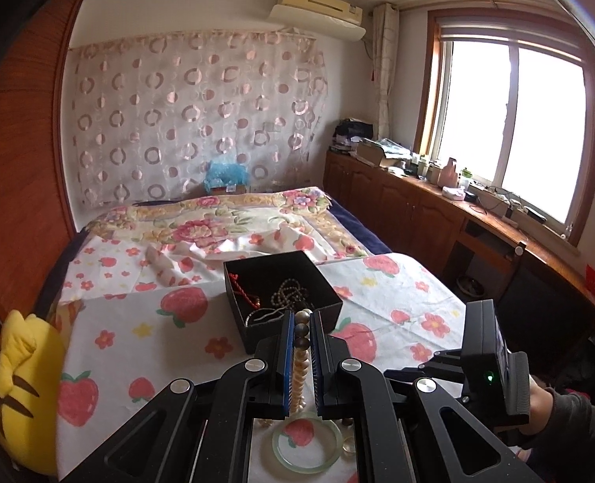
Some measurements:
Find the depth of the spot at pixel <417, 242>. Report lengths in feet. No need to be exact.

5 feet

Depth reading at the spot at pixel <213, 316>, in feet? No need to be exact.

1 foot

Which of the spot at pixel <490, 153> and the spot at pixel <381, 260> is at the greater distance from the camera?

The spot at pixel <490, 153>

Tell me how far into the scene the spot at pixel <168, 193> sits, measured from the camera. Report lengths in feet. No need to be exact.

6 feet

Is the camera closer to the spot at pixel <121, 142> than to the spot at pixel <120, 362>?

No

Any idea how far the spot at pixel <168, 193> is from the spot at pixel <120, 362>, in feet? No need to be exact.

6 feet

